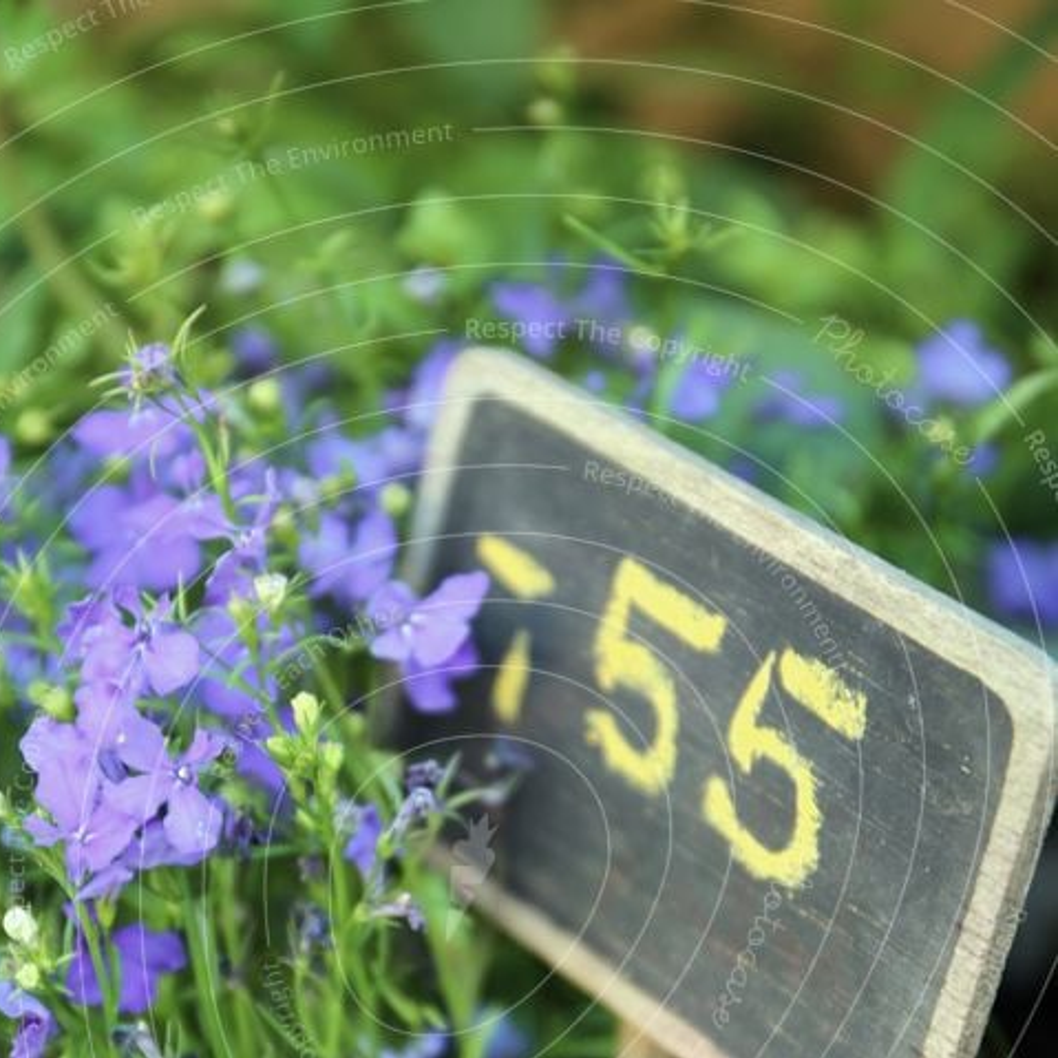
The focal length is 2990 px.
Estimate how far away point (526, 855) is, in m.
0.38
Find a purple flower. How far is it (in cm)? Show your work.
Position in the image: (73, 798)
Edge pixels: (43, 718), (100, 871)
Size in the image = sqrt((100 - 43)^2 + (871 - 718)^2) = 163 px
Real size: about 1.8 cm
Distance = focal length * real size / size in the image = 2990 * 1.8 / 163 = 33.0 cm
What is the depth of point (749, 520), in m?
0.34
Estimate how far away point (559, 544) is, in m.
0.36
